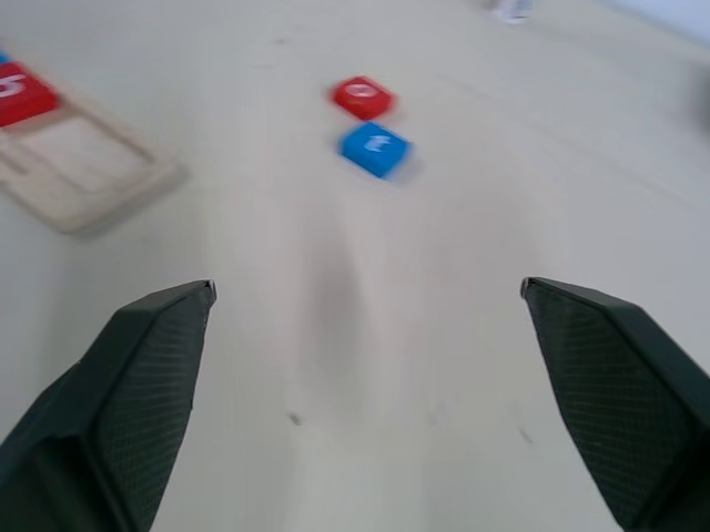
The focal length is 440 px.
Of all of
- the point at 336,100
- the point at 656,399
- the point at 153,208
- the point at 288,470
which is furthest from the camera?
the point at 336,100

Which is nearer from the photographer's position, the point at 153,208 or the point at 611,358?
the point at 611,358

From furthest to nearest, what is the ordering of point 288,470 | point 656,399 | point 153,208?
point 153,208 → point 288,470 → point 656,399

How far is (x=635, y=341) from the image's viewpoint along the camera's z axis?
68 mm

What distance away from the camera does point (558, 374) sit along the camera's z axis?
0.09 metres

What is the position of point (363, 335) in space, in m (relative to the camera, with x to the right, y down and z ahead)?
(0.006, 0.030, 0.190)

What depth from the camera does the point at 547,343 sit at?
9.4cm

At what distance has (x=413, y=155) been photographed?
281 millimetres

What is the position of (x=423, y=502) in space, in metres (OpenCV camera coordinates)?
(0.025, 0.081, 0.147)

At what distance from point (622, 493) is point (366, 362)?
0.392ft

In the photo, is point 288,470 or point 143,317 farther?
point 288,470

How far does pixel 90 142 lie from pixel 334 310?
6.52 inches

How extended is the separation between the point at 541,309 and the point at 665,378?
0.04 m

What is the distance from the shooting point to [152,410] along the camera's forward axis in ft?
0.23

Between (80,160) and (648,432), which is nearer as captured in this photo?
(648,432)

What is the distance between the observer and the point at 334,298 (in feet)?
0.66

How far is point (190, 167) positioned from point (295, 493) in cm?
17.4

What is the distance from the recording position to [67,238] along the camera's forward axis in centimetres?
19.9

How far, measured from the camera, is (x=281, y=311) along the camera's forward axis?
0.19 m

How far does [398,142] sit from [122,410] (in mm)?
234

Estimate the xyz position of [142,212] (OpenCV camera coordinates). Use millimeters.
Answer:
(-102, -26, 214)

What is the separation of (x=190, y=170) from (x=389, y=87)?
0.17 meters

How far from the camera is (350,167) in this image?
0.27m
